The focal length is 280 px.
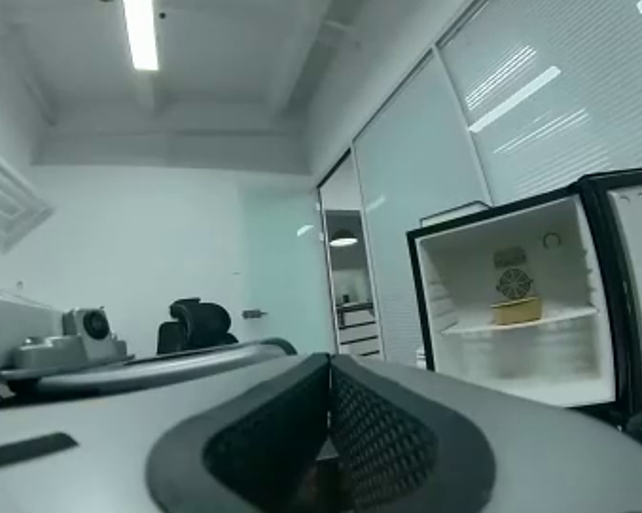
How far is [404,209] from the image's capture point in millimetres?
1751

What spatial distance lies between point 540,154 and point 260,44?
2634 millimetres

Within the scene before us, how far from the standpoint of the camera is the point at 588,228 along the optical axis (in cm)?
43.0

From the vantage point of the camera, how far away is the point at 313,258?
117.75 inches

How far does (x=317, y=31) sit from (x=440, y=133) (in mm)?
1651

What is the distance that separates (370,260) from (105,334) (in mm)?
2109

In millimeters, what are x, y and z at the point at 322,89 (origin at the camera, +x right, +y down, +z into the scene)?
(8, -1807, 2786)

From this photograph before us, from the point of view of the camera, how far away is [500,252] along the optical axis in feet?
2.359

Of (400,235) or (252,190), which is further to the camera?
(252,190)

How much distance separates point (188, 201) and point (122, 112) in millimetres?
1367

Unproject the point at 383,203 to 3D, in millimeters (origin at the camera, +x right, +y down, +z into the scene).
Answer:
(444, -373, 1965)

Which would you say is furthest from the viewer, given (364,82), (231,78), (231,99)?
(231,99)

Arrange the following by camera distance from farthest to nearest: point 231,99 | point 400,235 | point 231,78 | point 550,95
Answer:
point 231,99 > point 231,78 > point 400,235 > point 550,95

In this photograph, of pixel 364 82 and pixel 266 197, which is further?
pixel 266 197

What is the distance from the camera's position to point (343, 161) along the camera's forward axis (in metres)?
2.594

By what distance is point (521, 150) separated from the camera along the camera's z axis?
3.183ft

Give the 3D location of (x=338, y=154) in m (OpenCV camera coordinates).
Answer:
(0.156, -0.955, 2.550)

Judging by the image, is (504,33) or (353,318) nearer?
(504,33)

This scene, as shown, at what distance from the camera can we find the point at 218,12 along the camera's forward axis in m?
1.879

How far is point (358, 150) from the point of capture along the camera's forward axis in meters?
2.226

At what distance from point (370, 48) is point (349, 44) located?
0.390m

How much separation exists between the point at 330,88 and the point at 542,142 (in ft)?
7.529

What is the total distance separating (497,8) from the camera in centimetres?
90.6
